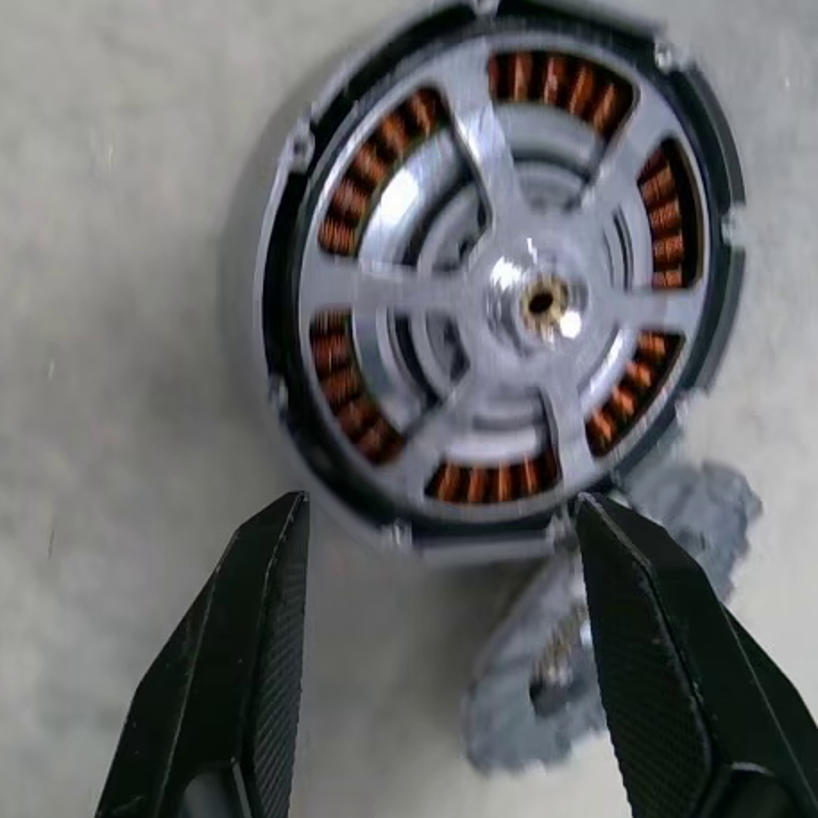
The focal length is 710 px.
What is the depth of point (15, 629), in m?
0.116
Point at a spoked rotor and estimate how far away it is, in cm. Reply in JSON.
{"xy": [509, 308], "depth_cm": 11.5}
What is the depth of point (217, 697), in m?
0.064
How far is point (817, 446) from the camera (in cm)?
18.2
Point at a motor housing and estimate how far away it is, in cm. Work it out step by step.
Position in the image: (294, 344)
Edge pixels: (296, 449), (696, 64)
Size in the image = √((696 - 296)² + (449 - 64)²) = 555 px
True size ≈ 9.4 cm
Depth = focal length × true size / size in the image = 710 × 9.4 / 555 = 12.0 cm
